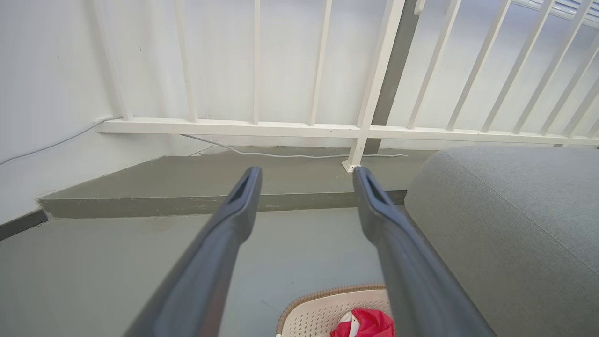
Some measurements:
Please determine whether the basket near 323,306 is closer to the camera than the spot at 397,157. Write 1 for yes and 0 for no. 1
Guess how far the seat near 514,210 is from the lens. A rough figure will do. About 42 cm from the camera.
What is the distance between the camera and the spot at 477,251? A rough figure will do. Close to 46 cm.
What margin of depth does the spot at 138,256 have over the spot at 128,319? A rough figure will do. The gap is 12 cm.
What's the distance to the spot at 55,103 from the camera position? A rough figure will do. I'd say 54 cm.
